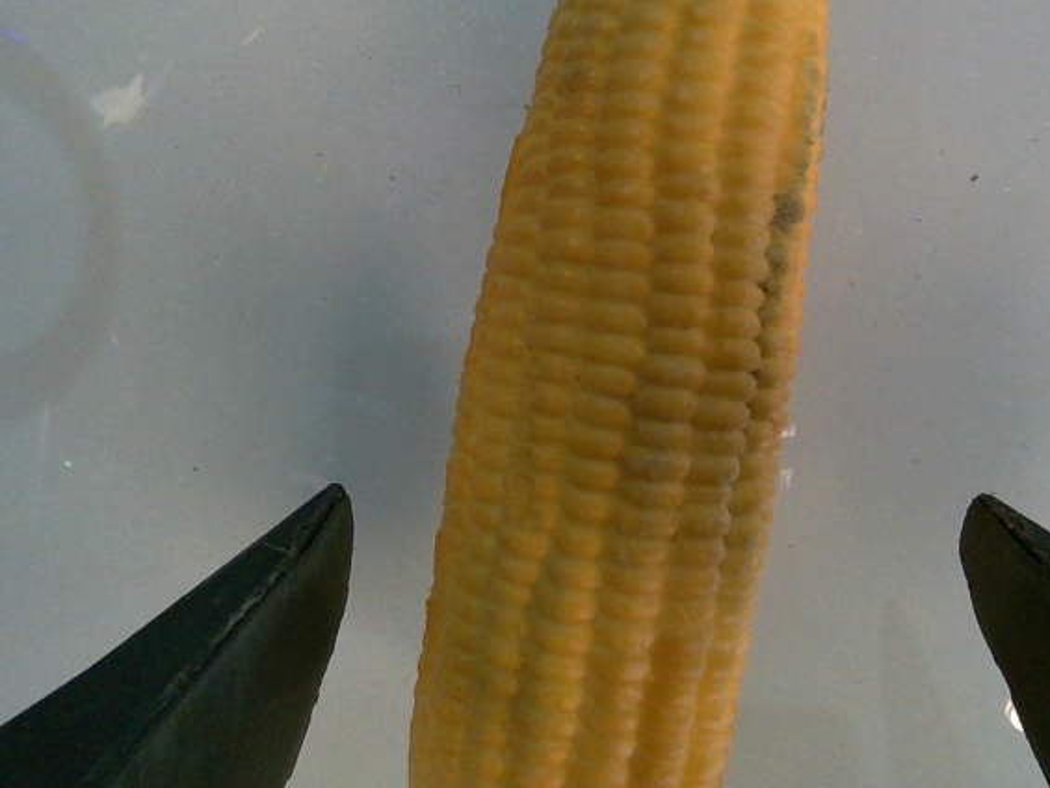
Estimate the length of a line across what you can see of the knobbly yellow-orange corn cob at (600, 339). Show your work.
Actual span ≈ 4.3 cm
Opposite edges: (474, 320), (794, 370)
Span in the image = √((794 - 474)² + (370 - 320)²) = 324 px
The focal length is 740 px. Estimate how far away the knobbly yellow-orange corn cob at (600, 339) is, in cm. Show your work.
Distance from the camera = focal length · actual span / span in the image = 740 · 4.3 / 324 = 9.8 cm
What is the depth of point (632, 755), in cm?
9.2
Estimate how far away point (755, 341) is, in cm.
9.1
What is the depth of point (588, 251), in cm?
9.1
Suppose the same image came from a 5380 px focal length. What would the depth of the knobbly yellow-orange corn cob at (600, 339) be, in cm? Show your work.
Distance from the camera = focal length · actual span / span in the image = 5380 · 4.3 / 324 = 71.4 cm
